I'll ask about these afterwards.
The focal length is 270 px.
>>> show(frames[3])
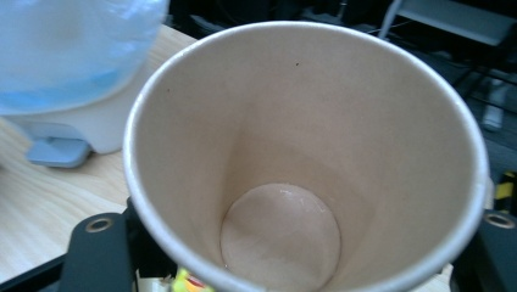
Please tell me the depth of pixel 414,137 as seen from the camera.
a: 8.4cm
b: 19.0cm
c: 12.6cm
a

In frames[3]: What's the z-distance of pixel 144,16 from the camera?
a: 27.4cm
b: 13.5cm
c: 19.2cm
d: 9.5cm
a

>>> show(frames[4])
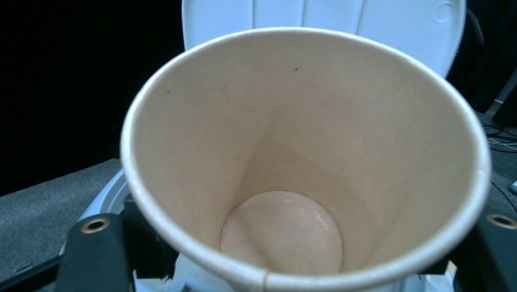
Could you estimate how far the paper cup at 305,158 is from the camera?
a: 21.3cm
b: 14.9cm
b

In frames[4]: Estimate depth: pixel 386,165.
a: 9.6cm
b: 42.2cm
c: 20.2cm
a

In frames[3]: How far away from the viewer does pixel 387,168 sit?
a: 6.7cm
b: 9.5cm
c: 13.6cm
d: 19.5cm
b

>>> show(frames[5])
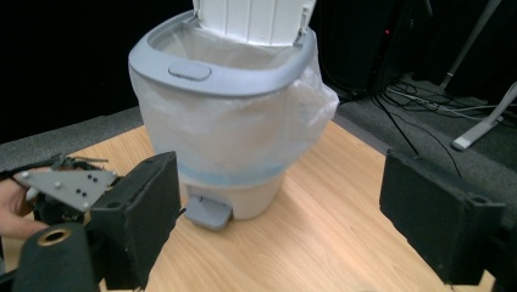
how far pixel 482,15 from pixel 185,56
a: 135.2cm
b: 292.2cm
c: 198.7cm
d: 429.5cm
c

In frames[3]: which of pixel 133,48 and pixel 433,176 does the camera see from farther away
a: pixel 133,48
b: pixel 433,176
a

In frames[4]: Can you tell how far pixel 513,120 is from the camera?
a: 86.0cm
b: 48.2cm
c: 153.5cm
c

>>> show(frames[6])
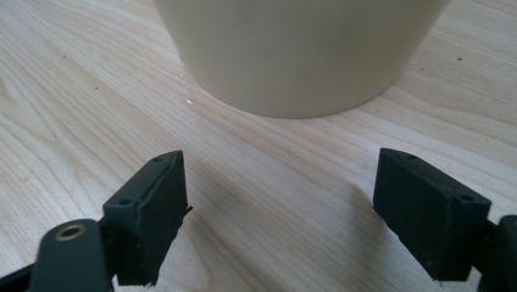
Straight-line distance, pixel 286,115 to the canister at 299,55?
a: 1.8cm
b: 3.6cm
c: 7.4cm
b

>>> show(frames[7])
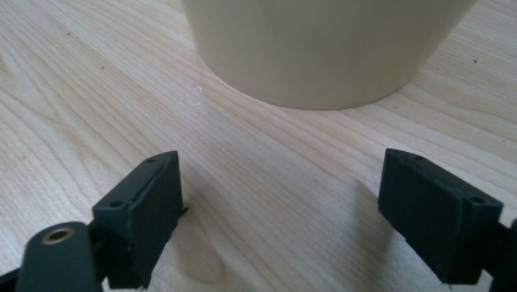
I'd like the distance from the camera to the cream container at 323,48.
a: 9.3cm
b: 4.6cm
a

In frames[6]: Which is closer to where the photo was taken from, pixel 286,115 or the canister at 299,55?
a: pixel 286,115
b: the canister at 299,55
b

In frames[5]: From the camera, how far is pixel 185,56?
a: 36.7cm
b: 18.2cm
a

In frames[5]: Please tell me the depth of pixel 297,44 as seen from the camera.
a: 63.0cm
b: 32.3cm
b

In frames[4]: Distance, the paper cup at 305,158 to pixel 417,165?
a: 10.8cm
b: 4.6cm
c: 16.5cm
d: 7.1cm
d

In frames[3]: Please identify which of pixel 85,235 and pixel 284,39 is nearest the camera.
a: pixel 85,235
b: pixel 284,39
a

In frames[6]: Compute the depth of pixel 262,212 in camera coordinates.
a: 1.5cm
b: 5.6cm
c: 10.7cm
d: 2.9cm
c

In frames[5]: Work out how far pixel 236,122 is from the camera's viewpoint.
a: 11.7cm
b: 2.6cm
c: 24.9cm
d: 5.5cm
c

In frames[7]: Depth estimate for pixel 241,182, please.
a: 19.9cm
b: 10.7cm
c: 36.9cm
b

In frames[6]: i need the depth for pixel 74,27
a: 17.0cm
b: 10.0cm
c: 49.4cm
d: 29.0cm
a

